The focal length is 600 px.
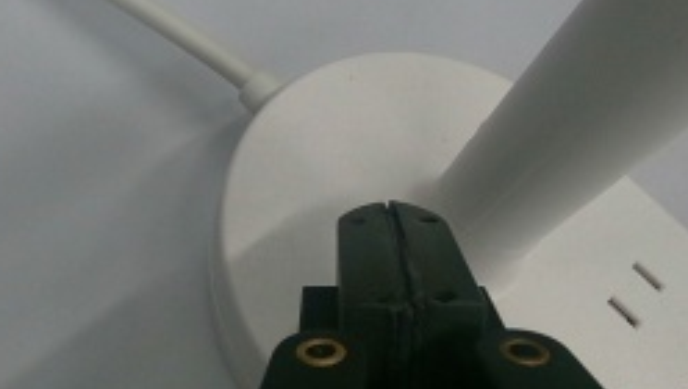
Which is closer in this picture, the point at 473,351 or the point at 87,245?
the point at 473,351

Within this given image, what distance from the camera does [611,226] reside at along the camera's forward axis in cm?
14.2

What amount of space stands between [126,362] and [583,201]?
96 millimetres

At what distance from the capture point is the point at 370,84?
0.467 feet

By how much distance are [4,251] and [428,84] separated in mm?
104

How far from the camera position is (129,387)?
12.4 centimetres

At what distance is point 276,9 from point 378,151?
7.9cm

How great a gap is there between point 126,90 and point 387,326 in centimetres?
11.4

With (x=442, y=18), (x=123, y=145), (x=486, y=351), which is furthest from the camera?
(x=442, y=18)

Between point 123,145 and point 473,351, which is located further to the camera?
point 123,145

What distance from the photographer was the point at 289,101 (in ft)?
0.439

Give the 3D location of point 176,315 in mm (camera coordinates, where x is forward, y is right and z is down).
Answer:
(134, -38, 27)

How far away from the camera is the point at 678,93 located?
0.075 metres

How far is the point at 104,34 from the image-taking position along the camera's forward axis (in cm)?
16.6

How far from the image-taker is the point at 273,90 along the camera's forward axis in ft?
0.487

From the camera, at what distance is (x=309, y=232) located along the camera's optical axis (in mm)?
119

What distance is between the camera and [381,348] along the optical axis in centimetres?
7.6

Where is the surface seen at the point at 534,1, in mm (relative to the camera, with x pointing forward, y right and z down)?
(229, 71, -72)

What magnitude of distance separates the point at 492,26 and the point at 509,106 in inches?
5.14

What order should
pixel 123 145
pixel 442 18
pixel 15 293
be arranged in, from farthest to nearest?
pixel 442 18
pixel 123 145
pixel 15 293

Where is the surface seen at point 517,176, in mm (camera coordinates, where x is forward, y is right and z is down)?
(97, 28, -3)

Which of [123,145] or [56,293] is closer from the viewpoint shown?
[56,293]
